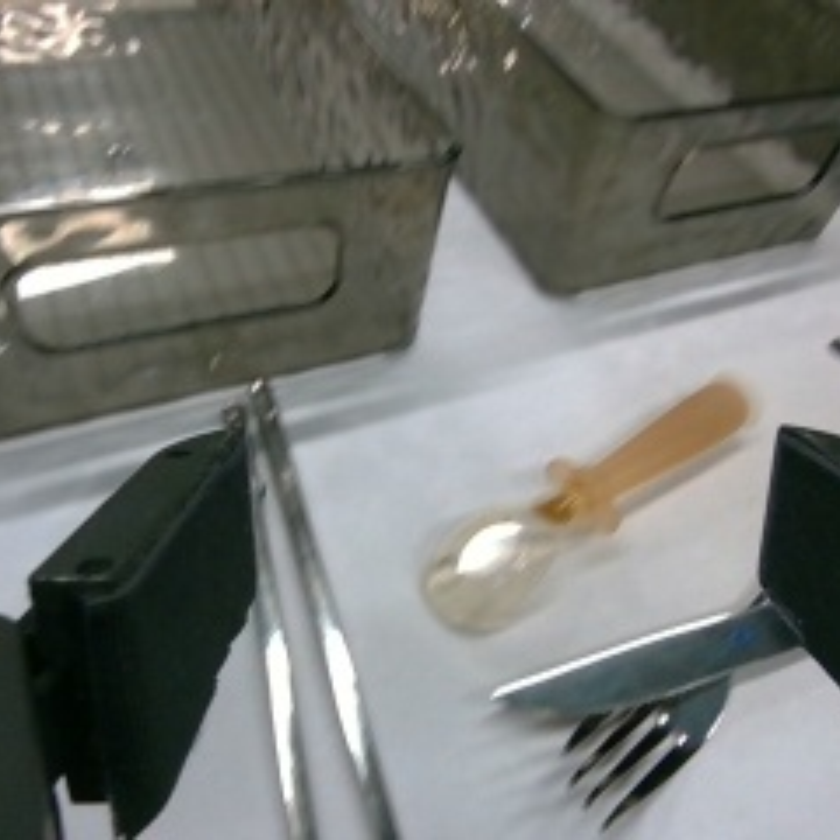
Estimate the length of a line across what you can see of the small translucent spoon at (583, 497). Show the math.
True size ~ 2.5 cm
Edge pixels: (554, 462), (611, 529)
Apparent size = sqrt((611 - 554)**2 + (529 - 462)**2) = 88 px
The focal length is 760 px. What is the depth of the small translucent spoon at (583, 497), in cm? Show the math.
Distance from the camera = focal length * true size / apparent size = 760 * 2.5 / 88 = 21.6 cm
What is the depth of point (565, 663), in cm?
19.9
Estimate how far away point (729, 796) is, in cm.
18.5
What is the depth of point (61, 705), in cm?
6.3
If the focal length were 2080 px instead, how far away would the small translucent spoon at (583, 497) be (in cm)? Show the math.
Distance from the camera = focal length * true size / apparent size = 2080 * 2.5 / 88 = 59.1 cm
